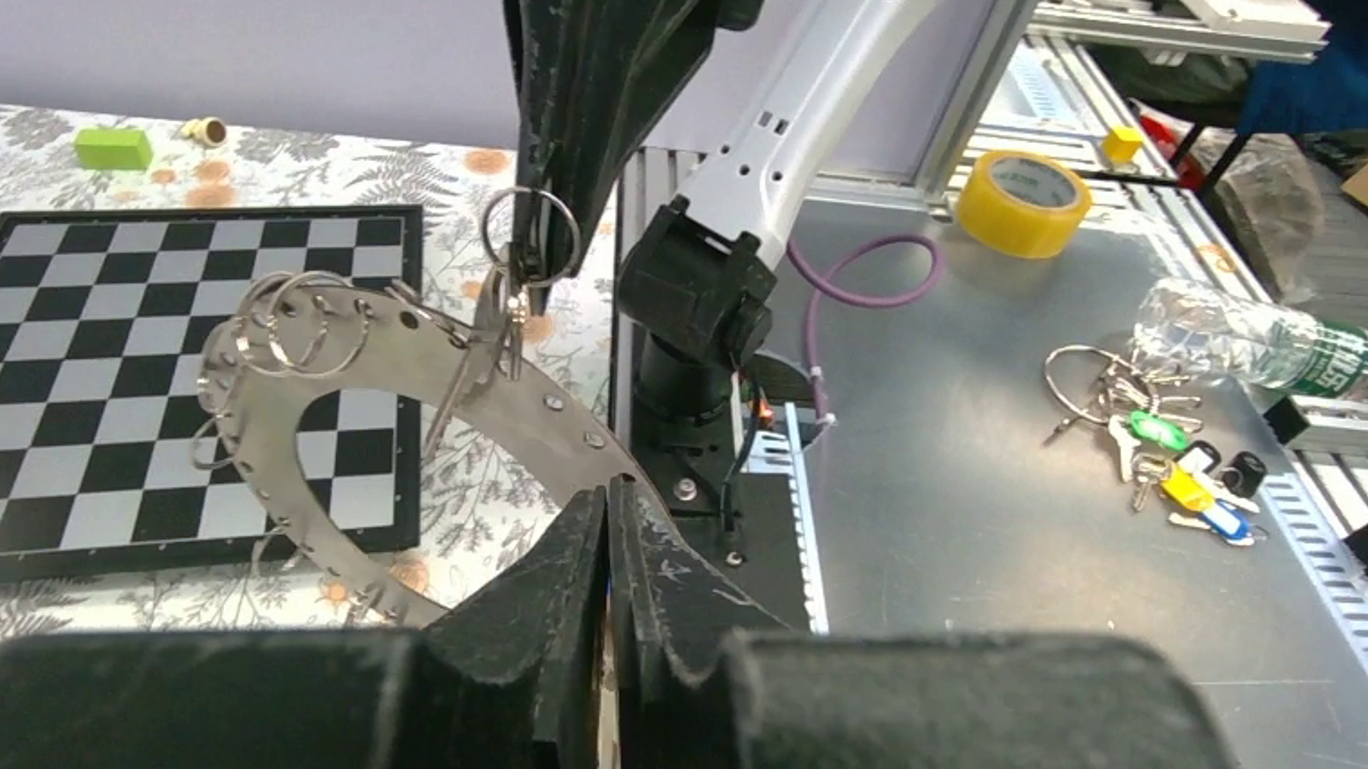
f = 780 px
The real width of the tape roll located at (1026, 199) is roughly 10.2 cm.
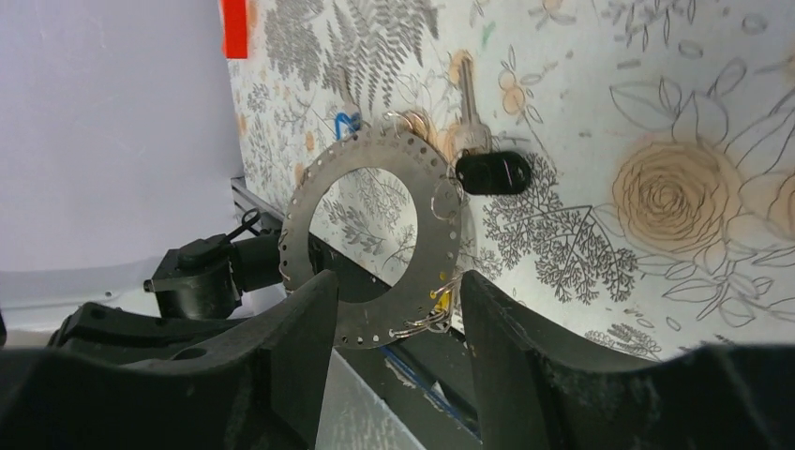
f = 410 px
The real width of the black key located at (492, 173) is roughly 2.0 cm.
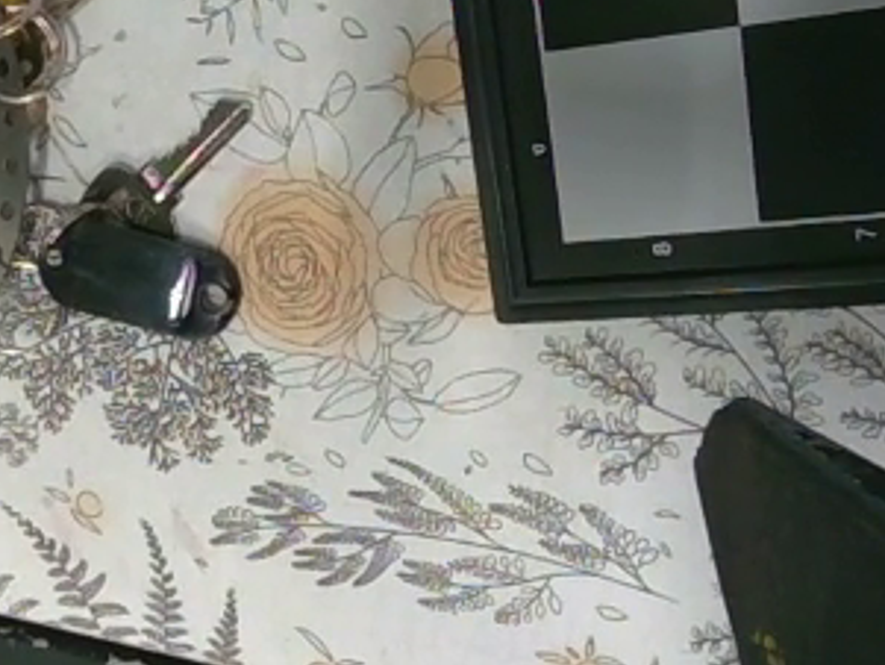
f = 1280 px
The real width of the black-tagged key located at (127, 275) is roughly 2.2 cm.
